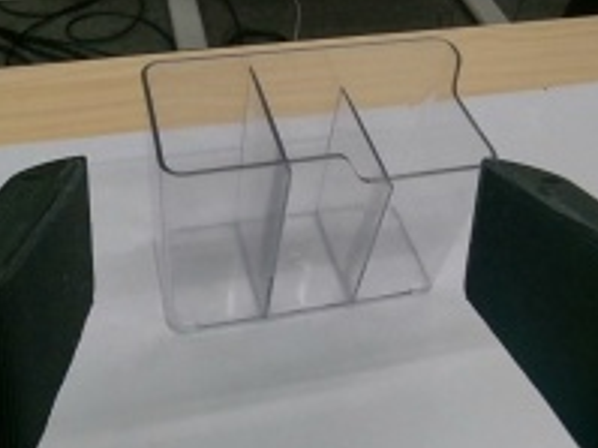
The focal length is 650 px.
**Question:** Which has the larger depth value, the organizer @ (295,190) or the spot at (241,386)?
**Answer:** spot at (241,386)

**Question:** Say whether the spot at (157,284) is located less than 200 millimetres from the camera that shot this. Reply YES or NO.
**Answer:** NO.

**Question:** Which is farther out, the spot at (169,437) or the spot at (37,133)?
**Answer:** spot at (37,133)

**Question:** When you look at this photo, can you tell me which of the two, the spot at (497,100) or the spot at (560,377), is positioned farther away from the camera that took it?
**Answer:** spot at (497,100)

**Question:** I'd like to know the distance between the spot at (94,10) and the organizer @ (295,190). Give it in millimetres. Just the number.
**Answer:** 1370

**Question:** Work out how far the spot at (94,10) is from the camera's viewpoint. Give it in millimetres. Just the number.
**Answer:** 1433

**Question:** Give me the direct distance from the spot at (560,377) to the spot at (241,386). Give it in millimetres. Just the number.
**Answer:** 197

